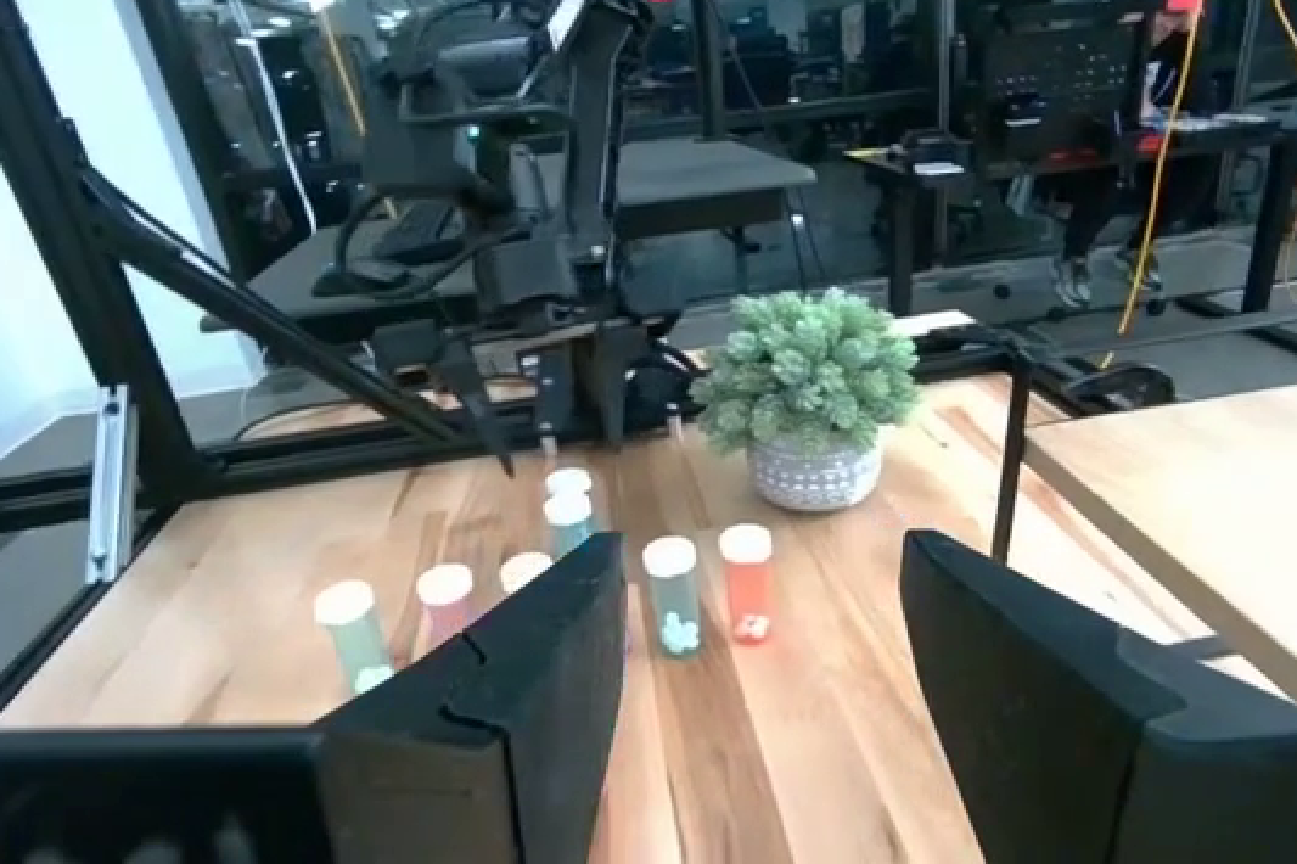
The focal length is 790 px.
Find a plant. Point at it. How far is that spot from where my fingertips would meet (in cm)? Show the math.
Where the fingertips would meet: at (779, 560), depth ≈ 10.9 cm
Plant: at (809, 385), depth ≈ 47.7 cm
Forward = object depth − fingertip depth = 47.7 − 10.9 = 36.8 cm
Right of the fingertips ≈ 5.4 cm
Down from the fingertips ≈ -4.3 cm
Straight-line distance = √(forward² + right² + down²) = √(36.8² + 5.4² + (-4.3)²) = 37.4 cm
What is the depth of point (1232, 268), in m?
3.32
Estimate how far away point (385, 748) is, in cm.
4.1
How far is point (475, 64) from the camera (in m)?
0.46
